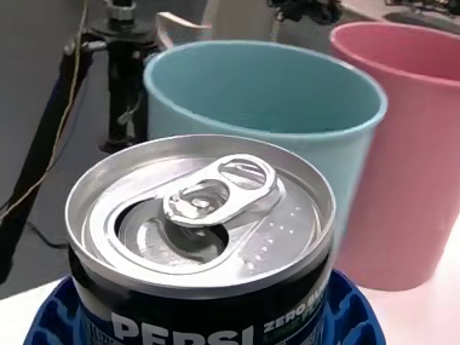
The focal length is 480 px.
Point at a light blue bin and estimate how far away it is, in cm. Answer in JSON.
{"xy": [329, 115], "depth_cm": 37.9}
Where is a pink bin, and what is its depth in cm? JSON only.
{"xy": [444, 107], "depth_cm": 36.0}
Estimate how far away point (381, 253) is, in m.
0.44
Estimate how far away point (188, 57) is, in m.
0.38
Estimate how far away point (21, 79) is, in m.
2.87
